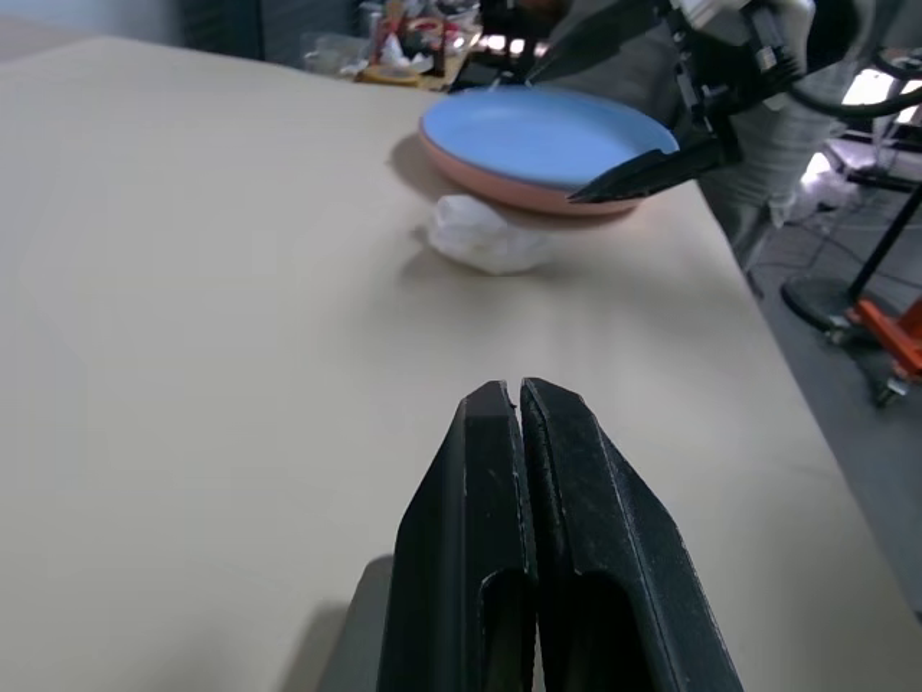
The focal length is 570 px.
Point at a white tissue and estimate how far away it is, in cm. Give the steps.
Position in the image: (468, 231)
Endpoints: (433, 214), (536, 265)
Apparent size = √((536 − 433)² + (265 − 214)²) = 115 px
True size ≈ 6.6 cm
Depth = focal length × true size / apparent size = 570 × 6.6 / 115 = 32.7 cm
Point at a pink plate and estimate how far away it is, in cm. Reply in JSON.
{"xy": [516, 193], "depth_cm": 35.6}
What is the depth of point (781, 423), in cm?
25.4
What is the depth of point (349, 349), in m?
0.247
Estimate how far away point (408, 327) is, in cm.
26.5
